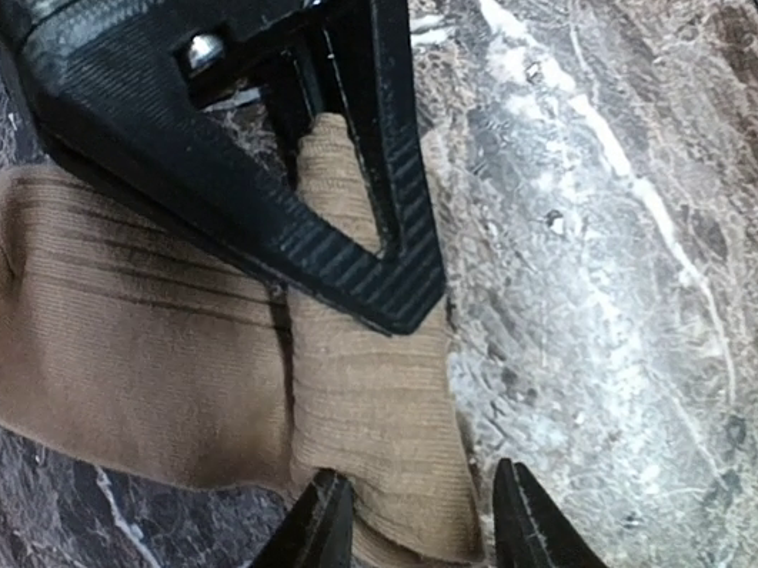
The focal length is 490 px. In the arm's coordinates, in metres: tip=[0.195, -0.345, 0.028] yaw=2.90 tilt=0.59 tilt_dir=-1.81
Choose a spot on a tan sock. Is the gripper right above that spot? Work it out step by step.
Tan sock: pixel (374, 417)
Going straight down, the gripper lands at: (423, 487)
Error right in the picture: about -0.009 m
Error up in the picture: about 0.017 m
Picture right, in the arm's axes = (cos(yaw), sin(yaw)) = (cos(2.90), sin(2.90)) = (-0.971, 0.239)
Picture up, in the arm's axes = (-sin(yaw), cos(yaw)) = (-0.239, -0.971)
Move = error right * picture right + error up * picture up = -0.009 * (-0.971, 0.239) + 0.017 * (-0.239, -0.971) = (0.005, -0.019) m
Goal = tip + move = (0.195, -0.345) + (0.005, -0.019) = (0.200, -0.364) m
Distance to move = sqrt(0.005^2 + (-0.019)^2) = 0.01965 m
Lined up (within 0.02 m)? 0.01965 < 0.02, so yes
